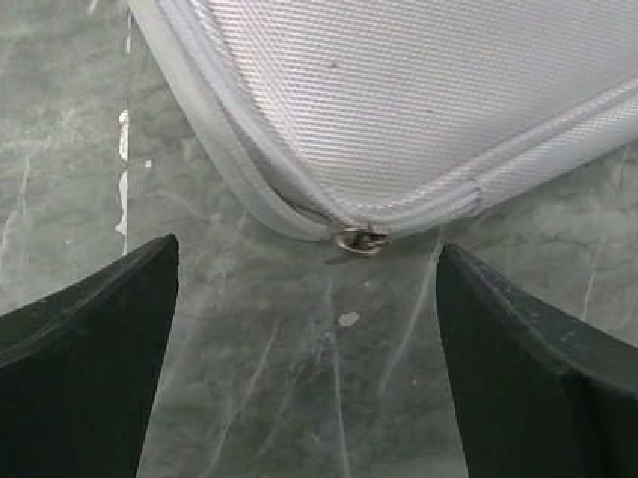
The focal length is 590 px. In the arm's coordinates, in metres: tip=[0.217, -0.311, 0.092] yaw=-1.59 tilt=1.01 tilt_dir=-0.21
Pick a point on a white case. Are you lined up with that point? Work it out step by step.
White case: pixel (403, 18)
Spot straight below the gripper: (252, 250)
Error right in the image: about 0.019 m
Error up in the image: about 0.057 m
Image right, in the arm's axes = (cos(yaw), sin(yaw)) = (cos(-1.59), sin(-1.59)) = (-0.019, -1.000)
Image up, in the arm's axes = (-sin(yaw), cos(yaw)) = (1.000, -0.019)
Move = error right * image right + error up * image up = 0.019 * (-0.019, -1.000) + 0.057 * (1.000, -0.019) = (0.057, -0.020) m
Target = tip + move = (0.217, -0.311) + (0.057, -0.020) = (0.274, -0.331) m
Distance to move = sqrt(0.057^2 + (-0.020)^2) = 0.060 m
Lined up (within 0.02 m)? 0.060 >= 0.02, so no
